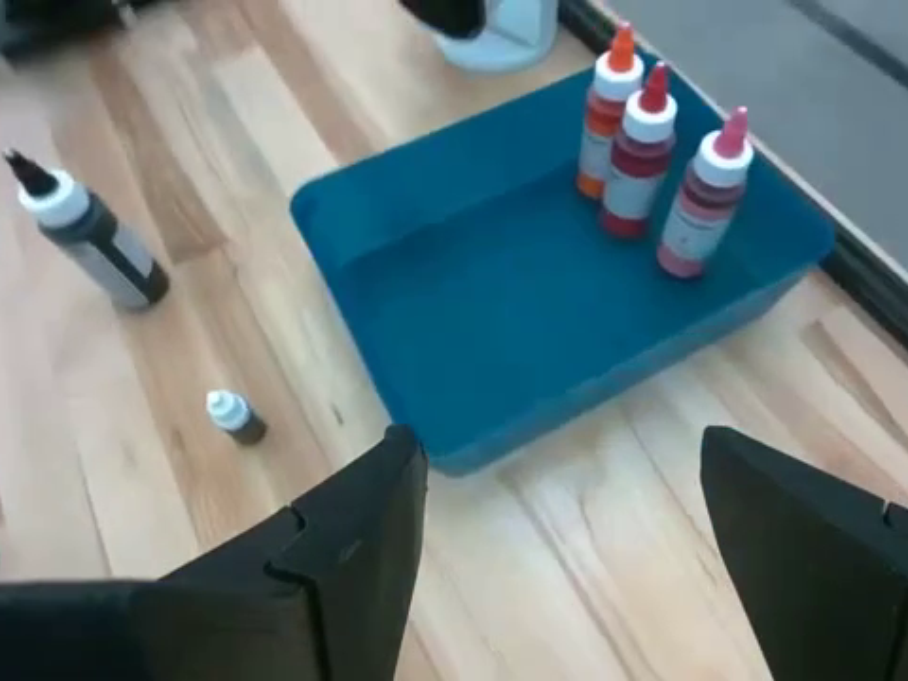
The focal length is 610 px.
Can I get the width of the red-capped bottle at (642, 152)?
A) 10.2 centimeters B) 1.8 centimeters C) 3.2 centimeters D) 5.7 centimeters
C
